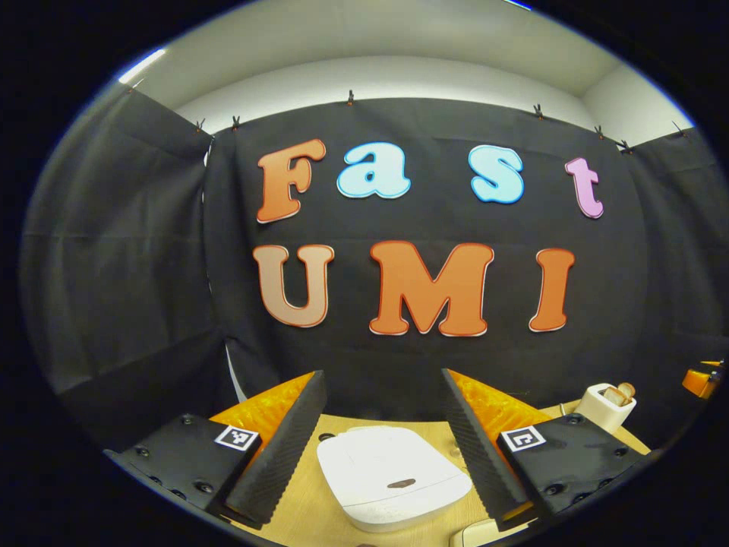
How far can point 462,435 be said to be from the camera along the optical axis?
0.276 feet

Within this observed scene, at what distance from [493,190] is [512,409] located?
73.7 cm

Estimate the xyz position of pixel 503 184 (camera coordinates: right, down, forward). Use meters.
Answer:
(0.429, -0.319, 0.624)

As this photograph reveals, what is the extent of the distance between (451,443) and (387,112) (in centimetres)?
127.3

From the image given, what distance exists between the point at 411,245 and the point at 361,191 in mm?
249

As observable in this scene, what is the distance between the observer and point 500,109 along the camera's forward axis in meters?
0.604

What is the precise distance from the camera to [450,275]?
0.660 m

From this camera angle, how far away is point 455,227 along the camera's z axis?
66.1 centimetres

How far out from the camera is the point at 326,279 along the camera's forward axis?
0.755 metres

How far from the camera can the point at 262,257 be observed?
0.827 metres

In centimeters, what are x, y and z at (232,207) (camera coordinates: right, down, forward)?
(-55.1, -31.2, 86.9)

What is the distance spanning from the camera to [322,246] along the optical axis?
74.9 centimetres

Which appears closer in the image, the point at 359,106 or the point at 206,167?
the point at 359,106

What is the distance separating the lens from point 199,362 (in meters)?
0.714

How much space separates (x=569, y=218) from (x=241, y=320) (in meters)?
1.312

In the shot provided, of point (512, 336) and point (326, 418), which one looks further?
point (326, 418)

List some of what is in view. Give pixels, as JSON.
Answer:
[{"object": "pale chopstick holder", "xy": [604, 407]}, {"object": "white rice cooker", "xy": [391, 482]}, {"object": "wooden table", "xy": [307, 516]}]

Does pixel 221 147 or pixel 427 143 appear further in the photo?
pixel 221 147
